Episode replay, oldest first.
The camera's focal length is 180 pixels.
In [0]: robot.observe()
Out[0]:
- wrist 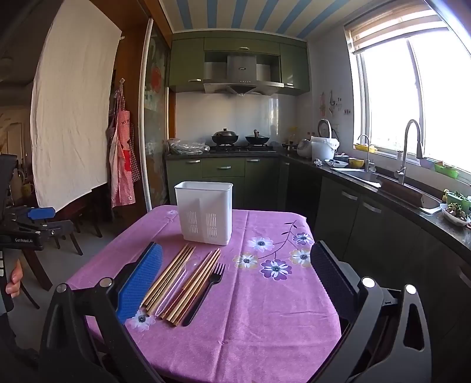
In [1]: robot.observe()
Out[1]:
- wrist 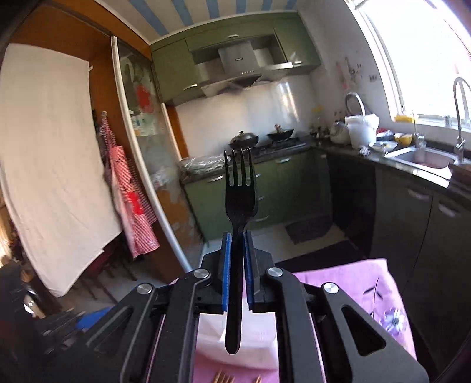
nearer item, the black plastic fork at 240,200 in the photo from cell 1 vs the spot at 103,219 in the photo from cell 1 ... the black plastic fork at 240,200 in the photo from cell 1
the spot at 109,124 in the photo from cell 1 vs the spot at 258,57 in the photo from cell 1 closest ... the spot at 109,124 in the photo from cell 1
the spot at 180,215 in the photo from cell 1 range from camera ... 151.8 centimetres
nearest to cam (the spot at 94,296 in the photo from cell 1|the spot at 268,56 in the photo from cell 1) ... the spot at 94,296 in the photo from cell 1
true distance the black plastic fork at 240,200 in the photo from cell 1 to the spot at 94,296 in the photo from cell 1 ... 236.5 centimetres
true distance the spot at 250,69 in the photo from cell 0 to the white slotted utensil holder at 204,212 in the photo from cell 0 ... 212.5 centimetres
